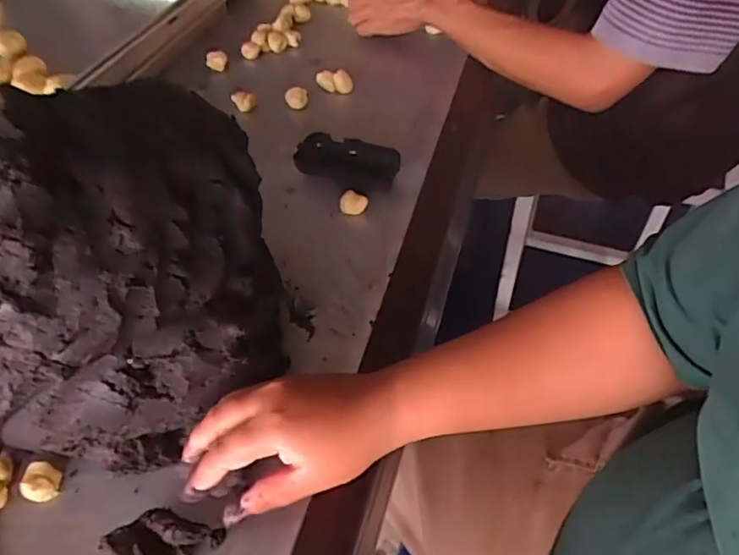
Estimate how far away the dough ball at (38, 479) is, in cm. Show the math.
Edge pixels: (19, 482), (62, 481)
Physical size ≈ 3.2 cm
Apparent size = √((62 − 19)² + (482 − 481)²) = 43 px
Focal length ≈ 570 px
Distance = focal length × physical size / apparent size = 570 × 3.2 / 43 = 42.4 cm
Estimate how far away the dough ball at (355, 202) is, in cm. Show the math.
Edge pixels: (339, 202), (368, 202)
Physical size ≈ 3.0 cm
Apparent size = 368 − 339 = 29 px
Distance = focal length × physical size / apparent size = 570 × 3.0 / 29 = 59.0 cm
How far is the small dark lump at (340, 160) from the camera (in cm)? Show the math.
Edge pixels: (296, 150), (400, 167)
Physical size ≈ 11.3 cm
Apparent size = √((400 − 296)² + (167 − 150)²) = 105 px
Distance = focal length × physical size / apparent size = 570 × 11.3 / 105 = 61.3 cm
